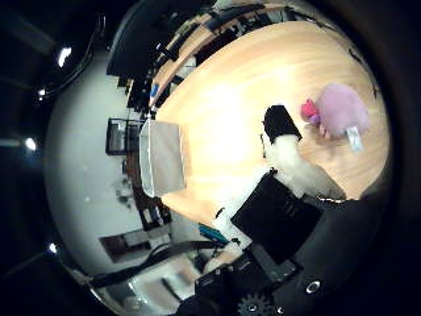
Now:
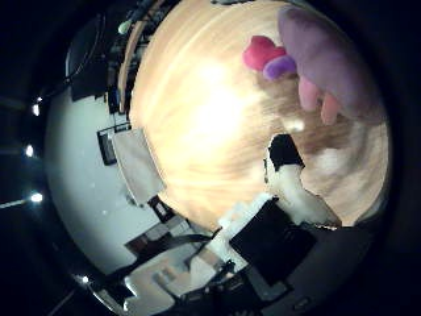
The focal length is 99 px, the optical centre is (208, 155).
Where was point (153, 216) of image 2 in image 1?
[137, 220]
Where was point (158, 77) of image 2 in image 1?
[223, 88]
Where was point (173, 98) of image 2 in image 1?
[238, 108]
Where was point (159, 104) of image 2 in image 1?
[218, 109]
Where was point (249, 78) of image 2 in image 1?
[299, 113]
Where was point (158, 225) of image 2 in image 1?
[139, 231]
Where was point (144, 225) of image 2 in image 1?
[125, 226]
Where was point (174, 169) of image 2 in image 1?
[212, 166]
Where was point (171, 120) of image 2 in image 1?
[230, 123]
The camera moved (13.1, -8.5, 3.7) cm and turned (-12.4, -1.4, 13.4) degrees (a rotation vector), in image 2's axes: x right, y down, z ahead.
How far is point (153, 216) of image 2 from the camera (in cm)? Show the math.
Match in image 1: (137, 220)
Lens distortion: too large to triangulate
Depth ≈ 222.1 cm
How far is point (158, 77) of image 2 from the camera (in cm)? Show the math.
Match in image 1: (223, 88)
Lens distortion: too large to triangulate
Depth ≈ 20.6 cm
